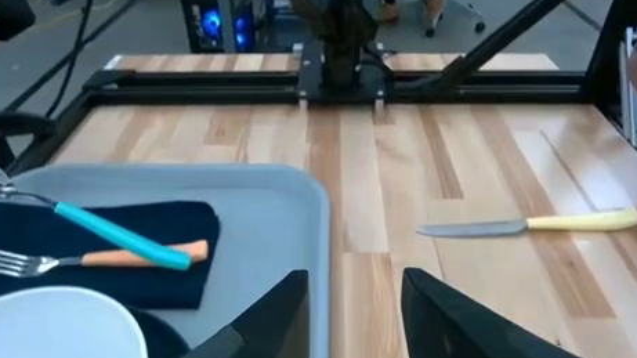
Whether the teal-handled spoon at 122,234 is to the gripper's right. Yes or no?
no
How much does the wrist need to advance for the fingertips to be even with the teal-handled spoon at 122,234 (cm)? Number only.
26.3
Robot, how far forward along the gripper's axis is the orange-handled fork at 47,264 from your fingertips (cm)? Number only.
25.9
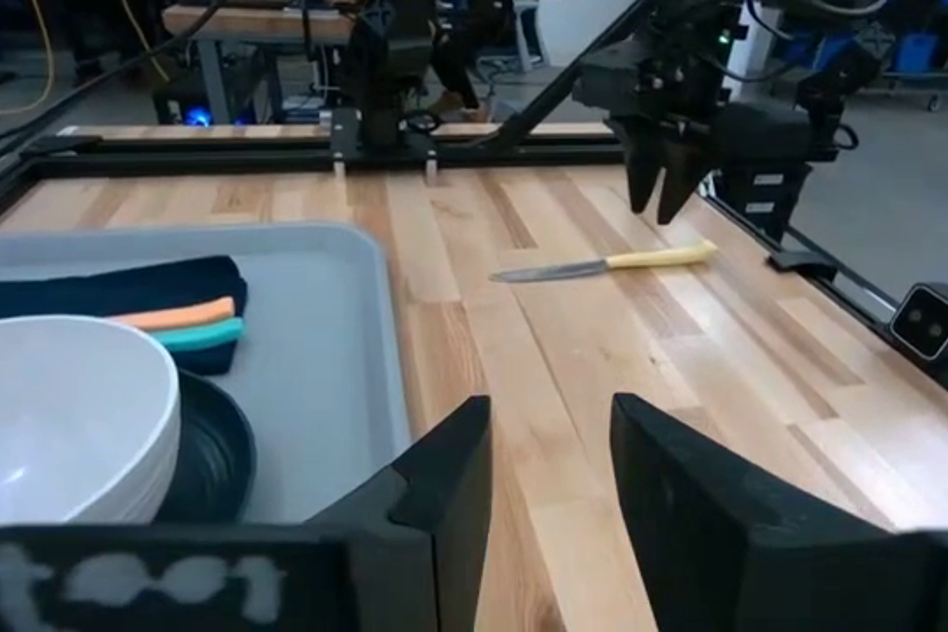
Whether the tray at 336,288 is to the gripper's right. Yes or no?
no
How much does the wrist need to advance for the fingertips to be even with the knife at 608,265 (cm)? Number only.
40.6
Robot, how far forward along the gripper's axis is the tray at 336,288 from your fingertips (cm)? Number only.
34.3
